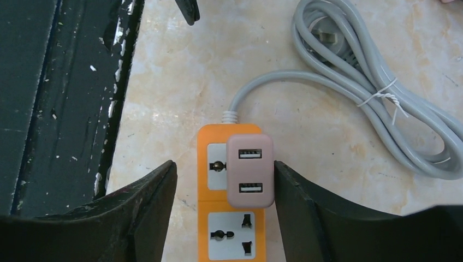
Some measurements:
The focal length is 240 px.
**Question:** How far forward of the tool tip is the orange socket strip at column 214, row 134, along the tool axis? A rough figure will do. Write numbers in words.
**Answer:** Three centimetres

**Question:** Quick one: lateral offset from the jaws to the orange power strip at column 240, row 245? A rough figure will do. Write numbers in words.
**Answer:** One centimetre right

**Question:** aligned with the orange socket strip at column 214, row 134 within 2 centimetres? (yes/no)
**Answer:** Yes

